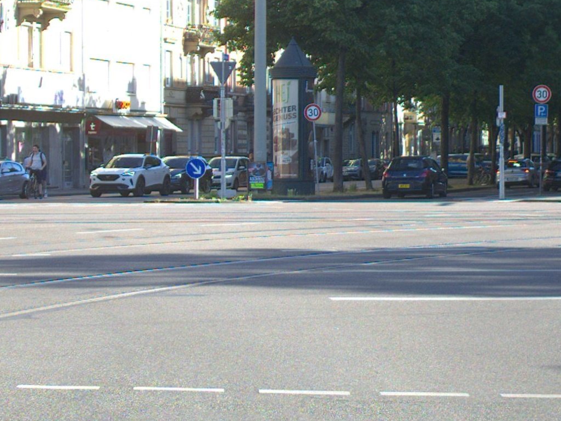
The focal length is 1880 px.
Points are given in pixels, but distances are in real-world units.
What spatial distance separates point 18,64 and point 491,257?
2273 inches

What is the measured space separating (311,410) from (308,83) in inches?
2166

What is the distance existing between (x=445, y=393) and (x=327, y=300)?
228 inches

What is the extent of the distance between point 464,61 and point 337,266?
180ft

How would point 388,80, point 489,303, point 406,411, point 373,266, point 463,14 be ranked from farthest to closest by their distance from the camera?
point 388,80, point 463,14, point 373,266, point 489,303, point 406,411

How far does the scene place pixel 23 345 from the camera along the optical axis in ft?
42.7

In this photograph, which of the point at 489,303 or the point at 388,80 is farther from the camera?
the point at 388,80

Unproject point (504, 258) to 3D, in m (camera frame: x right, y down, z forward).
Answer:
(2.67, 0.56, 22.52)

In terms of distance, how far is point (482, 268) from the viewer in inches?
817

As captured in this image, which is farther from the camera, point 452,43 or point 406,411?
point 452,43

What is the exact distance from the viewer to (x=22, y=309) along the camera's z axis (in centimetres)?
1561

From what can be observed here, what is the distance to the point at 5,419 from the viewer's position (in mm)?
9728

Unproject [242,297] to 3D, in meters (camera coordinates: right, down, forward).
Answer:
(-0.34, 0.78, 17.13)

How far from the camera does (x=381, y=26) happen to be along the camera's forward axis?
68.7 meters

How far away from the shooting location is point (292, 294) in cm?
1760

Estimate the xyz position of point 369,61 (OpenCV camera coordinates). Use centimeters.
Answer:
(351, -584, 7422)

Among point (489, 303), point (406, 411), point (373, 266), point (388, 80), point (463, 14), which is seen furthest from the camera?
point (388, 80)

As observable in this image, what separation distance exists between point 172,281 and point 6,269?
7.78ft

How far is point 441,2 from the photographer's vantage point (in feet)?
226

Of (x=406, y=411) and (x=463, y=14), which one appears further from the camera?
(x=463, y=14)

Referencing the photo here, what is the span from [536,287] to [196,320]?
4865 mm

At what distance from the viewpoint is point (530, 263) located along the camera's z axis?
851 inches

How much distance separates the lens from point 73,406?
10.2m
